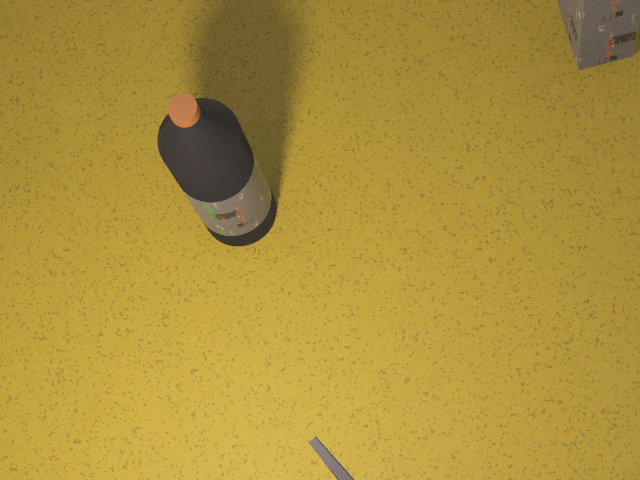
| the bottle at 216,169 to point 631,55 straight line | 2 feet |
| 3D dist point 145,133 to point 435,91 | 1 foot |
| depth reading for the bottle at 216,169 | 5 feet |
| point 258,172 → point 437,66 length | 1 foot |
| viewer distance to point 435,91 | 6 feet |
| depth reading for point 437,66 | 6 feet |
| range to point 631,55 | 6 feet |
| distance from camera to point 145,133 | 6 feet |
